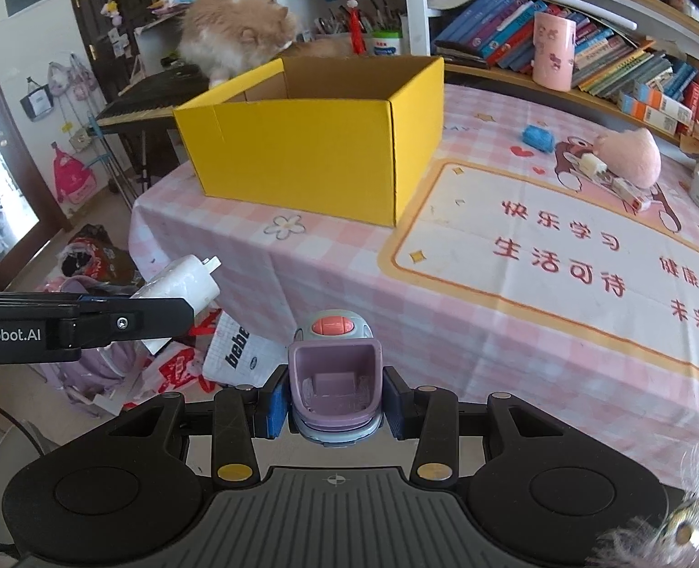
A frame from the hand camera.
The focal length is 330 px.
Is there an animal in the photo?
Yes, there is.

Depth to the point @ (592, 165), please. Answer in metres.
0.334 m

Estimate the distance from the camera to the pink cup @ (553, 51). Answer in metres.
0.450 m

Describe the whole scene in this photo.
A black gripper is holding a purple and grey object in front of a table with a pink checked tablecloth. An open box sits on the table with a fluffy cat behind it, and books fill a shelf at the back. Bags and other items lie on the floor to the left.

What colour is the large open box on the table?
The large open box is yellow.

